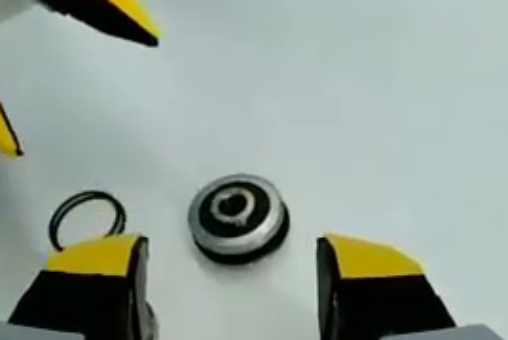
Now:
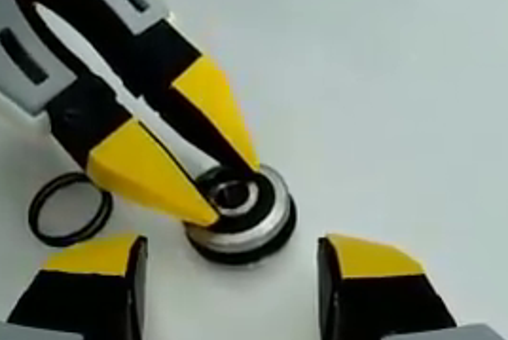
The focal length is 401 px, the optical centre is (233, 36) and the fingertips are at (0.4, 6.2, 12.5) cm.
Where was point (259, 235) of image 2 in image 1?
[257, 237]
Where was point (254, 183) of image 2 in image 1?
[251, 192]
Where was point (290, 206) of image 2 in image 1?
[284, 212]
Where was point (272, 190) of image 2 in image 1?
[266, 198]
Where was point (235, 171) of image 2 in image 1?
[234, 181]
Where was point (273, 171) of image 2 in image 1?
[267, 182]
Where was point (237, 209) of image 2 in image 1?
[237, 216]
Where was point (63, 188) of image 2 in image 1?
[81, 205]
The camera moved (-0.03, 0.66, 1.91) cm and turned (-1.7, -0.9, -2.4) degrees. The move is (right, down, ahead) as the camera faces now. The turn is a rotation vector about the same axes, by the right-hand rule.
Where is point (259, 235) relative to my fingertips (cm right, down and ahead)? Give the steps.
Match in image 1: (257, 237)
Lens distortion: too large to triangulate
Depth ~ 12.6 cm
Right of the camera ~ 0.9 cm
Down from the camera ~ 6.8 cm
From the fingertips = (right, down, depth) - fingertips = (0.9, 6.8, 12.6) - (0.4, 6.2, 12.5) = (0.5, 0.6, 0.1) cm
Is that point where the fingertips would close? yes
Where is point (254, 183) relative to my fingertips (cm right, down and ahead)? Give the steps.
Match in image 1: (251, 192)
Lens distortion: small
Without the rotation = (251, 192) rotated by (1.7, 0.9, 2.4) degrees = (251, 179)
Disparity in y = 179 - 183 = -4 px, too small to triangulate
Depth ~ 14.5 cm
Right of the camera ~ 0.8 cm
Down from the camera ~ 5.6 cm
From the fingertips = (right, down, depth) - fingertips = (0.8, 5.6, 14.5) - (0.4, 6.2, 12.5) = (0.4, -0.6, 2.0) cm
Is that point where the fingertips would close? no
